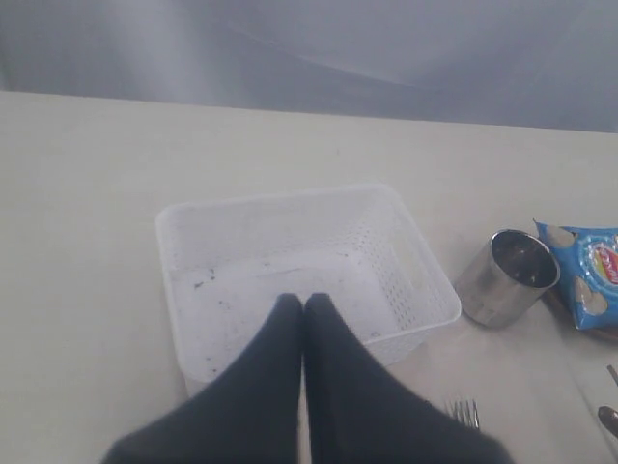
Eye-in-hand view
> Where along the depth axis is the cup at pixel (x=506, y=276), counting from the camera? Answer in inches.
That's 16.9 in.
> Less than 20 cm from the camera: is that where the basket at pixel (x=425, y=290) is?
No.
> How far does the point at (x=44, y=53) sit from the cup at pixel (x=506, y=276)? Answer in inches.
That's roughly 32.4 in.
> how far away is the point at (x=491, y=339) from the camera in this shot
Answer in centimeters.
Close to 47.8 cm.
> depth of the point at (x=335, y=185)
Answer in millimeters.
Maybe 588 mm.
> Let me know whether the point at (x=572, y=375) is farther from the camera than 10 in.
Yes.
